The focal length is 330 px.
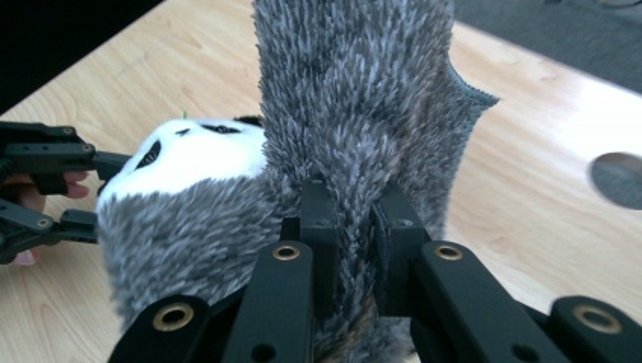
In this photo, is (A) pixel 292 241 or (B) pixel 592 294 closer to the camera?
(A) pixel 292 241

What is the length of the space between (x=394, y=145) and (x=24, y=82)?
64.9 centimetres

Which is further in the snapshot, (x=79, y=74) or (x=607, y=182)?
(x=79, y=74)

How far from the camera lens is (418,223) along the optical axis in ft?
0.25

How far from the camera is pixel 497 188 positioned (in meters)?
0.26

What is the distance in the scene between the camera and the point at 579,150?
26.8 centimetres

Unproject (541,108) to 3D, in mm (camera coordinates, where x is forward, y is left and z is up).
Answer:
(291, -197, 65)

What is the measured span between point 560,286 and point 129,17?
67.5 centimetres

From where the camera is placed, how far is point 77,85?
40.1cm

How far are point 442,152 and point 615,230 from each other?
0.672ft

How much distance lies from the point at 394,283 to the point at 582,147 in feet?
0.92

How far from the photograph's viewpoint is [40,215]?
192 mm

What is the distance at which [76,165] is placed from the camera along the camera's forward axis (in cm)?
23.5

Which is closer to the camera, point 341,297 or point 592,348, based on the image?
point 592,348

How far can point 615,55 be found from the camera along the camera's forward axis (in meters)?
1.07

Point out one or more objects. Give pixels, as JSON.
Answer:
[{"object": "panda", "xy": [188, 156]}]

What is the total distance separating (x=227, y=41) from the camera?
395mm

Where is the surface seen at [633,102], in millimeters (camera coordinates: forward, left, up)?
(281, -269, 68)
